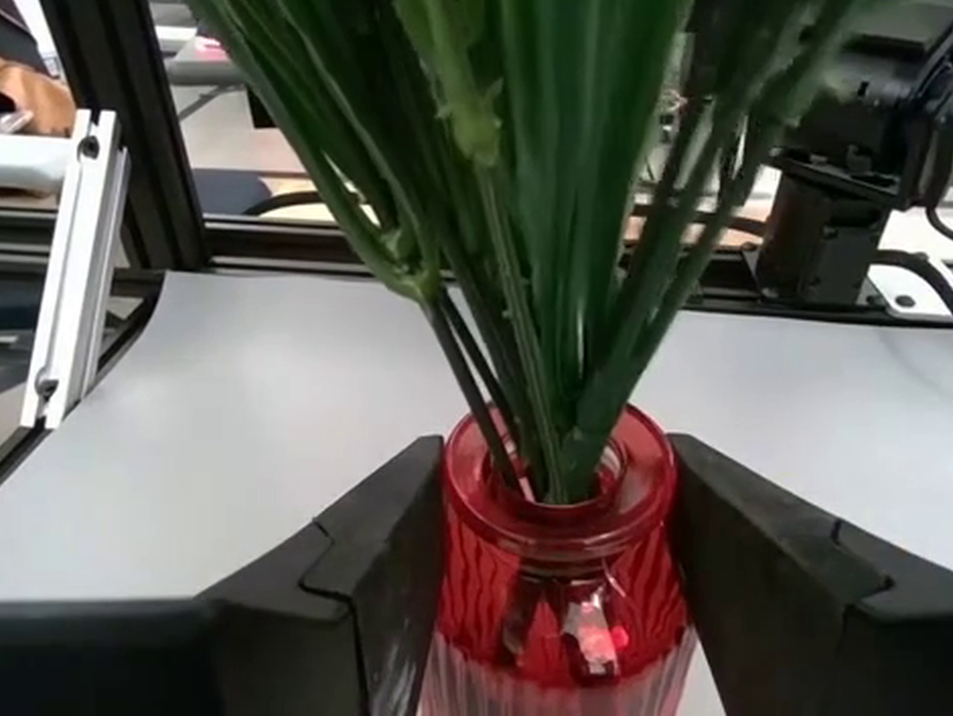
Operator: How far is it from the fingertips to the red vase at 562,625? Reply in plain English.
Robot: The separation between the fingertips and the red vase at 562,625 measures 1.0 inches.
